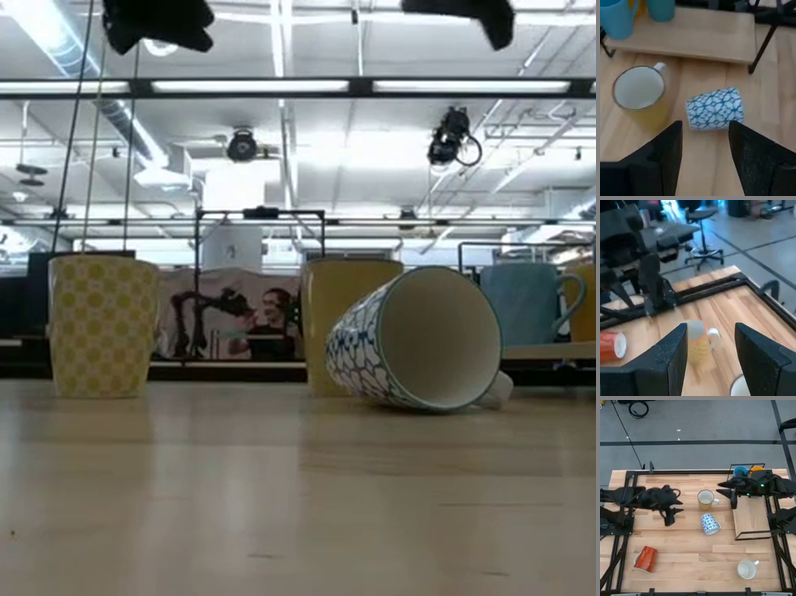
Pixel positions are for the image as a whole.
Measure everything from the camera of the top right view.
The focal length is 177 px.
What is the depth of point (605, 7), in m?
0.392
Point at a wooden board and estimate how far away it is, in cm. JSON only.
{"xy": [697, 35], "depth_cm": 48.6}
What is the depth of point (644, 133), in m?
0.386
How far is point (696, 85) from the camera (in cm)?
45.3
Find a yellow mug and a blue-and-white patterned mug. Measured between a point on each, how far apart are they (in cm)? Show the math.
Yellow mug: at (640, 93), depth ≈ 31.6 cm
Blue-and-white patterned mug: at (714, 109), depth ≈ 33.1 cm
Gap in the image plane ≈ 13.8 cm
Depth gap = 33.1 - 31.6 = 1.5 cm
Straight-line distance = √(gap in the image plane² + depth gap²) = √(13.8² + 1.5²) = 13.9 cm
